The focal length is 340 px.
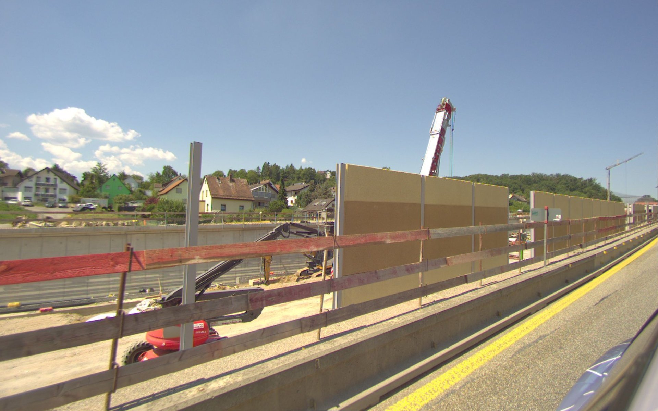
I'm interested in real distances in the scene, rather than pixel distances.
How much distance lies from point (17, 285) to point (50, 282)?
1.62 m

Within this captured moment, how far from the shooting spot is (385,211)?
43.1 feet

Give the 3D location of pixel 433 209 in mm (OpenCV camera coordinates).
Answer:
(4896, 355, 15379)

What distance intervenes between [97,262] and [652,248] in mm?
30972

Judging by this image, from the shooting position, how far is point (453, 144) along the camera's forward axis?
28365mm

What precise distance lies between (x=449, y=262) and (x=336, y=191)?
771 cm

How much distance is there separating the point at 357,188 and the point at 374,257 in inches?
99.6

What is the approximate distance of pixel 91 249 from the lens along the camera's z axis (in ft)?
80.5

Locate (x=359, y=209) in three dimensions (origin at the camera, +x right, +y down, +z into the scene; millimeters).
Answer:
(1250, 277, 12117)

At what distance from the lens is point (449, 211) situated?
1638 centimetres

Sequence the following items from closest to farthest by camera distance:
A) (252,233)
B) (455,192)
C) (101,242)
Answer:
1. (455,192)
2. (101,242)
3. (252,233)

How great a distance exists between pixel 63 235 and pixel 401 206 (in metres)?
23.6

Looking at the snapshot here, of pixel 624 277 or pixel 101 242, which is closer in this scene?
pixel 624 277

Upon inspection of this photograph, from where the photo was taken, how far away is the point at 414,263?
14334 millimetres

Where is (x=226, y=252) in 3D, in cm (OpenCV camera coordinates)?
(-901, 453, 3123)

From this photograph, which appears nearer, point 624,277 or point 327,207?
point 624,277

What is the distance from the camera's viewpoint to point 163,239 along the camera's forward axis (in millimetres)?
27777

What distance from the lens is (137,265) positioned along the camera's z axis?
26227 millimetres

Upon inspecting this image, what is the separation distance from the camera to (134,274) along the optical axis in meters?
26.0

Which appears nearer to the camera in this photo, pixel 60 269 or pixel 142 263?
pixel 60 269

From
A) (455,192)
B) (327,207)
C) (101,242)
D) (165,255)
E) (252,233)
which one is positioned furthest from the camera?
(252,233)

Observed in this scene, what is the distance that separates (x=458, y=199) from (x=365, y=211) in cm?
694

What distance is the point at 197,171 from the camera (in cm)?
831
